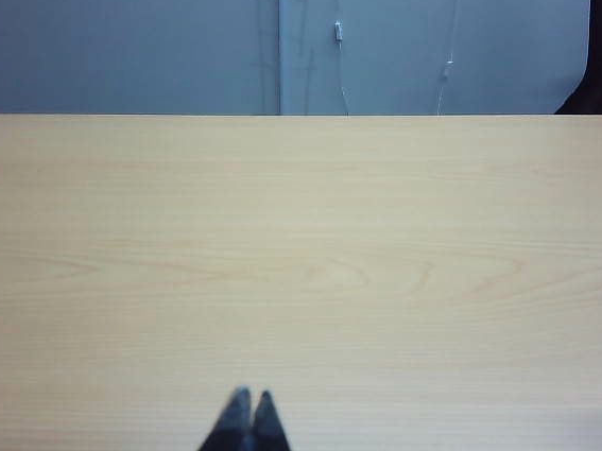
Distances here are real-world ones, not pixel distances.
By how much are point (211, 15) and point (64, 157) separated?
4.749 ft

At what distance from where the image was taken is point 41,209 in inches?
18.69

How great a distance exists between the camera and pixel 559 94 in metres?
2.03

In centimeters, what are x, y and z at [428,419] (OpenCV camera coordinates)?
(7.1, 10.8, 27.0)

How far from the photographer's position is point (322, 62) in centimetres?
202.8

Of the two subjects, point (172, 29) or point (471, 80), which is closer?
point (172, 29)

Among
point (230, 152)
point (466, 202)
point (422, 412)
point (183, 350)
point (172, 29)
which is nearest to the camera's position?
point (422, 412)

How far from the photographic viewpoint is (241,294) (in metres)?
0.36

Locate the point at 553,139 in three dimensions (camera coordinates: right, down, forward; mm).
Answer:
(336, -114, 642)

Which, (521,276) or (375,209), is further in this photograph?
(375,209)

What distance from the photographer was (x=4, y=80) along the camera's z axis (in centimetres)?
174.3

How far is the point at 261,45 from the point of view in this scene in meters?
1.96

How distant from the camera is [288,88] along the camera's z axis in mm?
2066

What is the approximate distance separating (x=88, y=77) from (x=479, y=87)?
1574 millimetres

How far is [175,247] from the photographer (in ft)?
1.37

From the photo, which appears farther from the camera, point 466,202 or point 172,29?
point 172,29

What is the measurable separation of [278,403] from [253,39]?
1.87 m

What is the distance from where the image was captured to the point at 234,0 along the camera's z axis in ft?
6.04

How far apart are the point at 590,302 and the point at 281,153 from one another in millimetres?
370

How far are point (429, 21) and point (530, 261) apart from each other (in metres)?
1.80

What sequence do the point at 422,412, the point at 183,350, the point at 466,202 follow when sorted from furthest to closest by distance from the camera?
the point at 466,202 > the point at 183,350 > the point at 422,412

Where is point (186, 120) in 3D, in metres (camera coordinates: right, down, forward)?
(-0.168, -0.154, 0.702)

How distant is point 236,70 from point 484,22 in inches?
40.27
